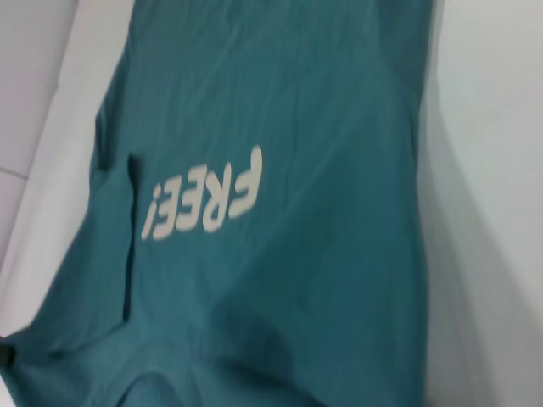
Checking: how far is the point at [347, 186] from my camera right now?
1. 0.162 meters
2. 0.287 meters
2
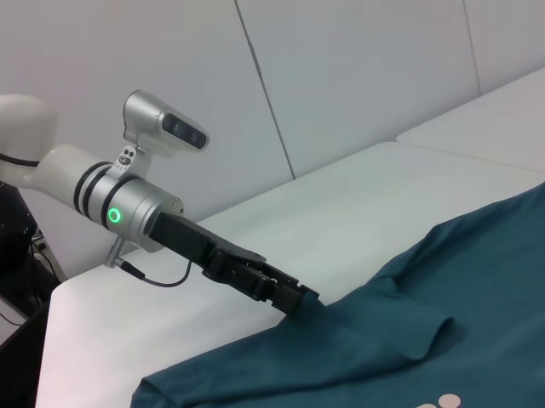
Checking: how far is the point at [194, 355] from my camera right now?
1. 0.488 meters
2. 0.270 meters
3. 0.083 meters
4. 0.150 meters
1
